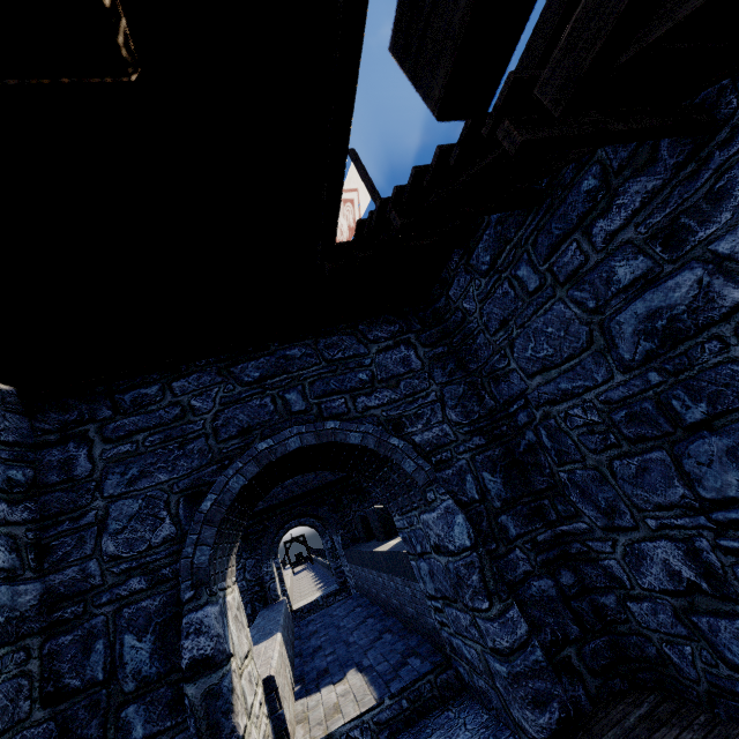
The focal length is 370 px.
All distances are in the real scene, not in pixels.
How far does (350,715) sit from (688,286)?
23.4 feet

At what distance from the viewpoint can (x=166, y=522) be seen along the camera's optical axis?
14.5 feet

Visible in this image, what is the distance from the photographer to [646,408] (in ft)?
11.6

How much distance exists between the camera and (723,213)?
8.62 ft

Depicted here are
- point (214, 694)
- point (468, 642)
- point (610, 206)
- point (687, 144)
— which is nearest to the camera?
point (687, 144)

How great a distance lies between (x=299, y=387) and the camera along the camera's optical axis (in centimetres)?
544

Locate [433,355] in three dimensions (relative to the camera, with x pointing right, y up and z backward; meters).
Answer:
(1.06, 0.24, -6.12)

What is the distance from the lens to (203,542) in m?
4.30

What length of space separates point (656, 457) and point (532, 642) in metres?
2.62

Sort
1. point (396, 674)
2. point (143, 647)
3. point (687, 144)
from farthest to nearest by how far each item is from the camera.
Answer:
1. point (396, 674)
2. point (143, 647)
3. point (687, 144)

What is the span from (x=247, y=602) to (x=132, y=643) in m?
11.9

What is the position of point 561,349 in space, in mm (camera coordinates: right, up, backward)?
(2211, 232, -4250)

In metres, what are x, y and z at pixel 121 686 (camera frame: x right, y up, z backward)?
(-2.50, -3.20, -3.73)

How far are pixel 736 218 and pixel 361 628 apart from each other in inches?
437

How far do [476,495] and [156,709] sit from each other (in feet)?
14.0

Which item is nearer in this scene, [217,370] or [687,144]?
[687,144]

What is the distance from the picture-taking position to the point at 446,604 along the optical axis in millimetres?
5445

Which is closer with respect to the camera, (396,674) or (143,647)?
(143,647)

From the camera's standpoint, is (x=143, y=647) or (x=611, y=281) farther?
(x=143, y=647)

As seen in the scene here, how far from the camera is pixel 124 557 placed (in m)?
4.19

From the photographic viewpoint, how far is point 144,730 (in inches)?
143

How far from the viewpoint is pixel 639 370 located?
3496 millimetres

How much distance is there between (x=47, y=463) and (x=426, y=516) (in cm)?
477
